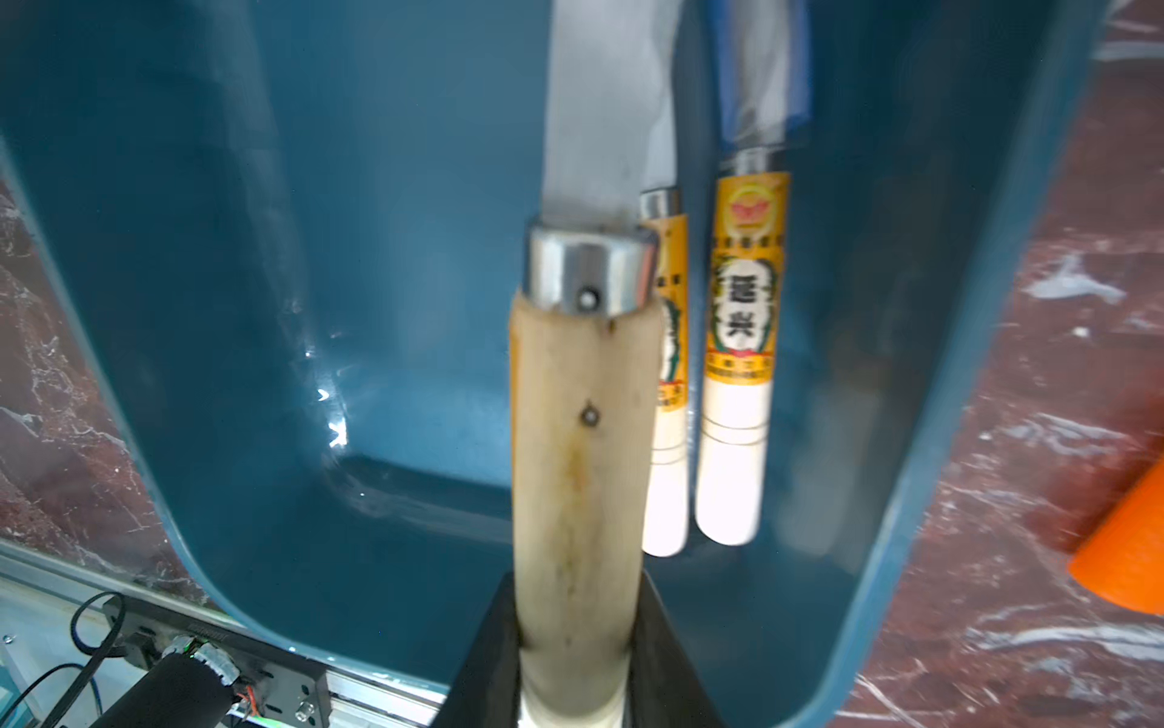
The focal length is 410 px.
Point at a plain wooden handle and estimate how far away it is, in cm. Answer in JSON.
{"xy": [564, 559], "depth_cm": 6.0}
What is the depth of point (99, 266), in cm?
13.3
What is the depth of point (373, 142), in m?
0.160
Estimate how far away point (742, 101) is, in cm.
12.2
